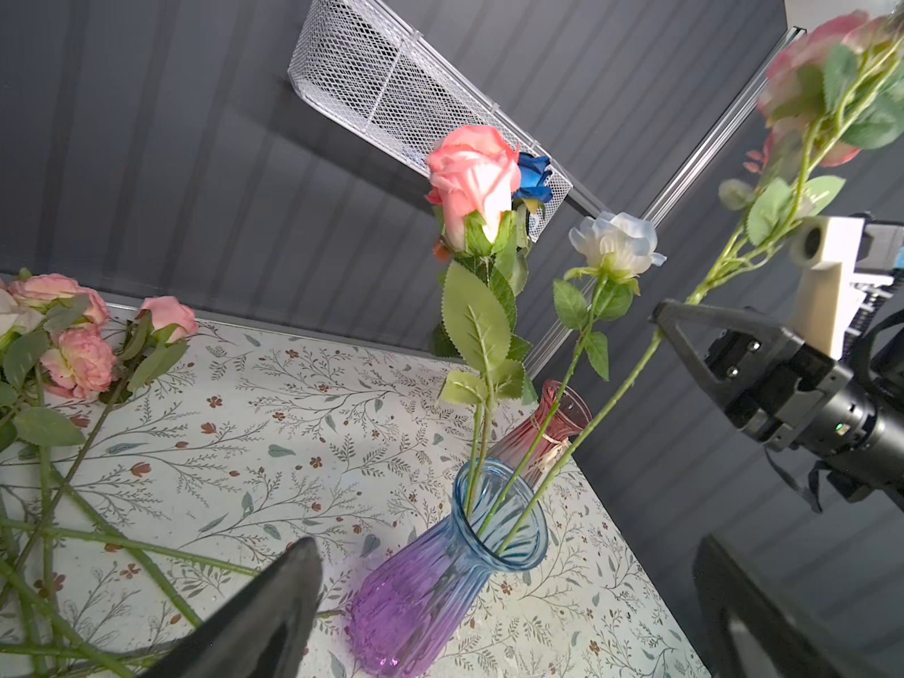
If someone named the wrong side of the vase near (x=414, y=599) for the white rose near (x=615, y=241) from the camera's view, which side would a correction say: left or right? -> right
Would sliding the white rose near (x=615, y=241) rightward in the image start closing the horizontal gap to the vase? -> no
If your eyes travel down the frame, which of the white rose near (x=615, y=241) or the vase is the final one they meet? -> the vase
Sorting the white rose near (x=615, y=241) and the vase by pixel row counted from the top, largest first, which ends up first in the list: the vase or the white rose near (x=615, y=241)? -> the vase
